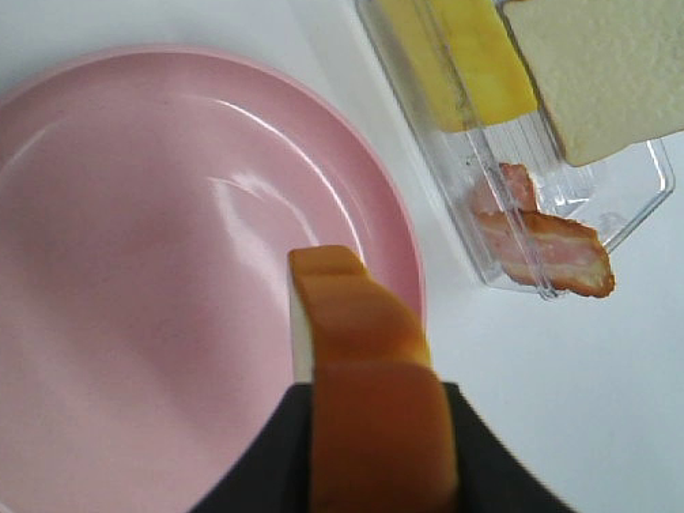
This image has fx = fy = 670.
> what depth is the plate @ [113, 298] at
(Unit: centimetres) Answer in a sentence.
The camera sees the plate @ [113, 298] at a depth of 26.5 cm.
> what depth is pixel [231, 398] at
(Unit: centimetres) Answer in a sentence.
The camera sees pixel [231, 398] at a depth of 28.8 cm.
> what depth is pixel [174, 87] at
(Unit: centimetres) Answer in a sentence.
The camera sees pixel [174, 87] at a depth of 27.2 cm.
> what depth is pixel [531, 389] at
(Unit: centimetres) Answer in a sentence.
The camera sees pixel [531, 389] at a depth of 39.7 cm.
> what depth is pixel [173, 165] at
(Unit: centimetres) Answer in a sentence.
The camera sees pixel [173, 165] at a depth of 28.0 cm.
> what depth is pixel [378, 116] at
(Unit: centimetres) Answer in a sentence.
The camera sees pixel [378, 116] at a depth of 34.7 cm.
